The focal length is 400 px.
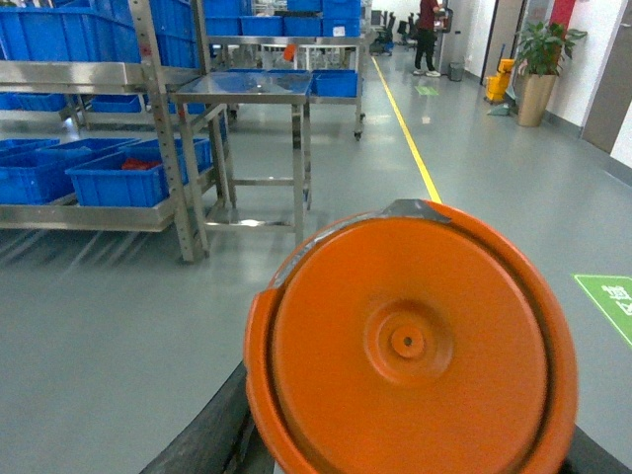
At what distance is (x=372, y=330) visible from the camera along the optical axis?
0.069m

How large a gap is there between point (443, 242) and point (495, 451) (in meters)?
0.035

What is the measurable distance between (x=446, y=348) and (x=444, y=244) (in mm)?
18

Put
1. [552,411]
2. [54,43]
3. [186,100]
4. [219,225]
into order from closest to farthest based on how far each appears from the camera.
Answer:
[552,411]
[54,43]
[186,100]
[219,225]

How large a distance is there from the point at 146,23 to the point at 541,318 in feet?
5.476

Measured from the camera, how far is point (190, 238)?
1856mm

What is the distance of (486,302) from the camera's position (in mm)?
67

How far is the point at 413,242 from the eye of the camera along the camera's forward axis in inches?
2.65

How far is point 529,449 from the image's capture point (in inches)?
2.53

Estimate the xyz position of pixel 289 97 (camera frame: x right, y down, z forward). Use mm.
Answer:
(-131, -587, 1555)

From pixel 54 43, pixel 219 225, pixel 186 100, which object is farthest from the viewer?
pixel 219 225

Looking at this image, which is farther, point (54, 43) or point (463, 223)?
point (54, 43)

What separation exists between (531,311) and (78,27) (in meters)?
1.655

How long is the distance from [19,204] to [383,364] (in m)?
2.079

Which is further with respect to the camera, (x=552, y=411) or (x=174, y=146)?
(x=174, y=146)

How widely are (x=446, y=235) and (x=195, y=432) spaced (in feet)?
0.174

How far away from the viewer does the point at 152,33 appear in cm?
141.7

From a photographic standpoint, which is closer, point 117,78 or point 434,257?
point 434,257

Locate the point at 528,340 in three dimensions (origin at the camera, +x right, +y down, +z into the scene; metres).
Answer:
(0.034, 0.016, 0.066)

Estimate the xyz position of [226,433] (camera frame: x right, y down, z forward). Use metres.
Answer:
(-0.016, 0.031, 0.066)

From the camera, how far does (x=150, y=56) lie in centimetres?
143.2

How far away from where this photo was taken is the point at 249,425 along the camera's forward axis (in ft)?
0.229

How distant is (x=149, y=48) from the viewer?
4.654 ft
